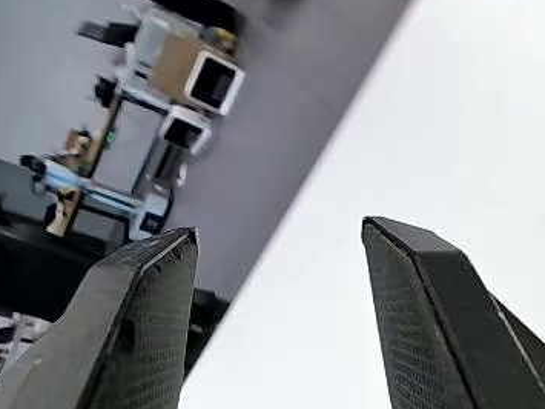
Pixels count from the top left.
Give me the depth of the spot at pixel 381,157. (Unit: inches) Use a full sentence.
From the viewpoint of this photo, the spot at pixel 381,157 is 15.4 in away.

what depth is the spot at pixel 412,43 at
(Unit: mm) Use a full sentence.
The spot at pixel 412,43 has a depth from the camera of 409 mm.

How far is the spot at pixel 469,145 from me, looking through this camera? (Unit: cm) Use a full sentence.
The distance between the lens and the spot at pixel 469,145 is 30.9 cm.

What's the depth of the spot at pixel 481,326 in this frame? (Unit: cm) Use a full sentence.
From where the picture was taken, the spot at pixel 481,326 is about 6.3 cm away.

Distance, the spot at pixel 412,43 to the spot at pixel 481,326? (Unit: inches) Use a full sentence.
A string stretched from the spot at pixel 412,43 to the spot at pixel 481,326 would measure 15.4 in.

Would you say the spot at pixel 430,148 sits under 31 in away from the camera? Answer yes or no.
yes

